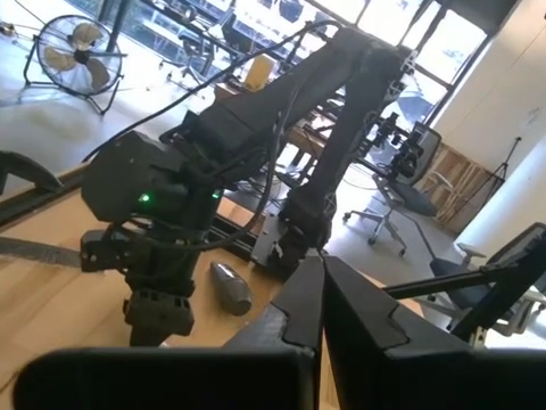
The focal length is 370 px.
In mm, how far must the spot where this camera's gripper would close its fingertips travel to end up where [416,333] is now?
49

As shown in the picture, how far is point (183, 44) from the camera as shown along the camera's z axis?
4.173m

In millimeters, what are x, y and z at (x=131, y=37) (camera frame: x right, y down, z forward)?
(-1630, -1938, 4345)

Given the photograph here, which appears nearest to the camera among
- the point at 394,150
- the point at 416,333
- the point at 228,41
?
the point at 416,333

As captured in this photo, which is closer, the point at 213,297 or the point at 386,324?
the point at 386,324

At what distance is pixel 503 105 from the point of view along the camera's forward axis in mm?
4260

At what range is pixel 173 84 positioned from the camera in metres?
4.467

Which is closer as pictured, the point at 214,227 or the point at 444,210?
the point at 214,227

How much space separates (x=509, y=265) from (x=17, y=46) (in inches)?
165.21

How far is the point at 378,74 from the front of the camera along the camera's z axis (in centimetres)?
48.0

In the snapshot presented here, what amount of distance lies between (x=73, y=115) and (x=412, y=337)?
10.614ft

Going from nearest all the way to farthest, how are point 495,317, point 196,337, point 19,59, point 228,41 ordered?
point 196,337
point 495,317
point 19,59
point 228,41

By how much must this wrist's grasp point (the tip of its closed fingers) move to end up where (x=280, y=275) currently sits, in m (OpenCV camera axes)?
(-0.002, 0.106, 0.556)

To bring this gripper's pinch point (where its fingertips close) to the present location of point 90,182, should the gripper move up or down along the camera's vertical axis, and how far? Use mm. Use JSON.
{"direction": "up", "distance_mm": 39}

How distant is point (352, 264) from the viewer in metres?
2.854

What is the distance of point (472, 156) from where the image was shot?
454.5cm

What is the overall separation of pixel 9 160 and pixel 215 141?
1.154ft

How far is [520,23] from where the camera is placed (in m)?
3.937

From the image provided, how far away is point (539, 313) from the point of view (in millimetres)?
3827

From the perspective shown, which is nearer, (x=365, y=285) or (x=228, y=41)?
(x=365, y=285)

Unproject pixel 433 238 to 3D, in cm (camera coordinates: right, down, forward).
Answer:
(192.8, 40.2, 429.7)

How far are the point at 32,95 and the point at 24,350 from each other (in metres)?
3.030

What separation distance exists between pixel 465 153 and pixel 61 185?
490.3cm

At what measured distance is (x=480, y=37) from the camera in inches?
164.54

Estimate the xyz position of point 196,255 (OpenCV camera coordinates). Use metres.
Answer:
(-0.078, 0.052, 0.381)

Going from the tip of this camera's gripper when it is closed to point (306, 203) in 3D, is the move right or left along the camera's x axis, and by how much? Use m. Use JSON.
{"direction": "right", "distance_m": 0.041}

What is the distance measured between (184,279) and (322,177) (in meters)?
0.297
